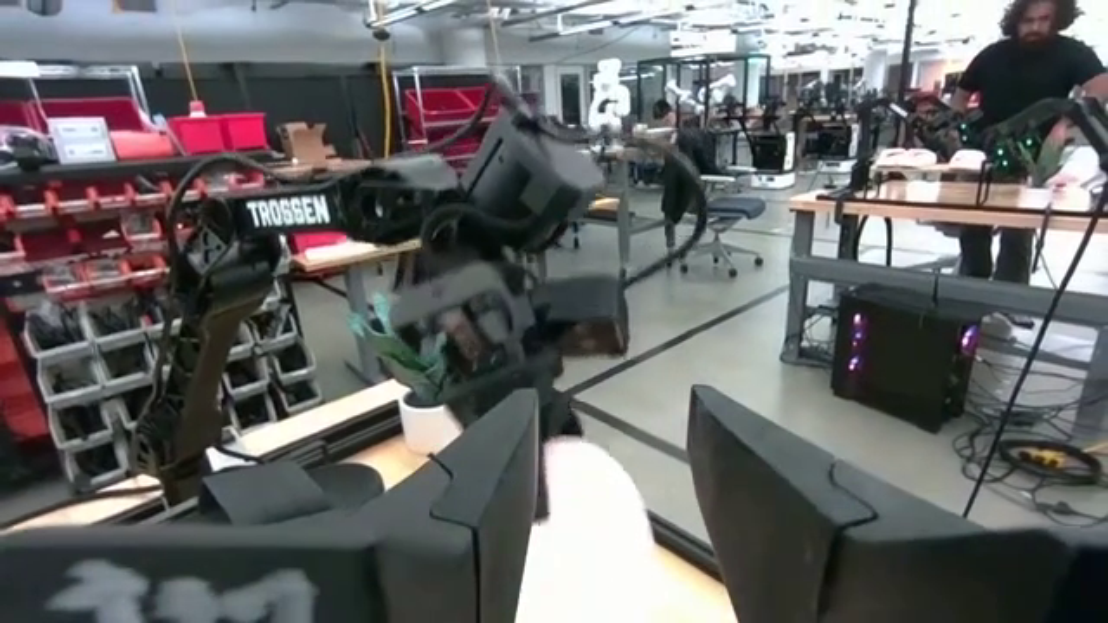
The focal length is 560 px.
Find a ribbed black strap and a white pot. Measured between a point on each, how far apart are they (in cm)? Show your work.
Ribbed black strap: pixel (260, 494), depth: about 41.7 cm
White pot: pixel (428, 423), depth: about 79.7 cm
Offset in the image plane: about 4.4 cm
Depth offset = 79.7 - 41.7 = 38.0 cm
Distance = sqrt(offset in the image plane^2 + depth offset^2) = sqrt(4.4^2 + 38.0^2) = 38.3 cm
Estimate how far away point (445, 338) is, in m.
0.286
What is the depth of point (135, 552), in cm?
3.5
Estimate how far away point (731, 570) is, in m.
0.084
